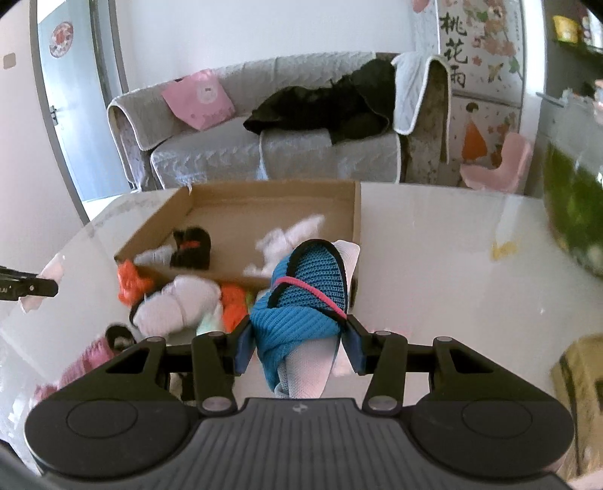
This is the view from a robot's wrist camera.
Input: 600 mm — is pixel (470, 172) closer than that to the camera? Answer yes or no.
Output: no
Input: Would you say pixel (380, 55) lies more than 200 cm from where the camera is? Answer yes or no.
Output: no
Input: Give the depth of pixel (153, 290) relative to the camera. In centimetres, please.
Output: ~31.0 cm
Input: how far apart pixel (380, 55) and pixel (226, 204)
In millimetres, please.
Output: ~1426 mm
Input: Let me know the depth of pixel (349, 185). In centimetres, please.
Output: ~43.6 cm
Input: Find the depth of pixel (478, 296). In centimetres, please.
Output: ~28.7 cm
